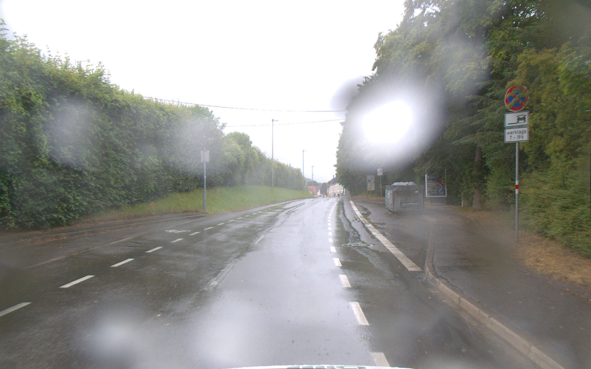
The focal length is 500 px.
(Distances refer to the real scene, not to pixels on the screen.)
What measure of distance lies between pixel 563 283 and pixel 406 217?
54.7 feet

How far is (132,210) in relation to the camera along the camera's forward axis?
1987 cm

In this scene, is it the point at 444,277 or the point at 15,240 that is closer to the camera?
the point at 444,277

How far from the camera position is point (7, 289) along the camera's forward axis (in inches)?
505

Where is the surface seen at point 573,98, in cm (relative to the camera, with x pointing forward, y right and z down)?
(1028, 566, -164)

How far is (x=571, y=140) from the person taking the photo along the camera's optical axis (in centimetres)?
1073

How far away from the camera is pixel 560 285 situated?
6.94 metres

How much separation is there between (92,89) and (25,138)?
3.60 metres

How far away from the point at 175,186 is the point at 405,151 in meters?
19.4

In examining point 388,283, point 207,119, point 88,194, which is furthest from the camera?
point 207,119

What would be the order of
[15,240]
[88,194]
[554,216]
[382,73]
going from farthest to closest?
[382,73]
[88,194]
[15,240]
[554,216]

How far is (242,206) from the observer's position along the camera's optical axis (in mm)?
31052

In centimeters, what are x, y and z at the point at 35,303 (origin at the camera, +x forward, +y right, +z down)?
(1355, -722, 317)

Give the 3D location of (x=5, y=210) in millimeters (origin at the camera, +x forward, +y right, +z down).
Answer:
(13003, -7706, 721)

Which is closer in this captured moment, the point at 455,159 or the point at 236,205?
the point at 455,159

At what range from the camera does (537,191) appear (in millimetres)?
10945

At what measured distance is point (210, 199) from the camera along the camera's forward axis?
2889 cm

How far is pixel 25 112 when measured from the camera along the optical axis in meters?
13.0

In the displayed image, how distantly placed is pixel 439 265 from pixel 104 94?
40.9 ft

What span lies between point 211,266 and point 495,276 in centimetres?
1991

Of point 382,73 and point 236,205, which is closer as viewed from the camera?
point 382,73

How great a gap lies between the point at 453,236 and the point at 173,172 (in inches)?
610

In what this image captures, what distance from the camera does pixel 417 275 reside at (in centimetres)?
864
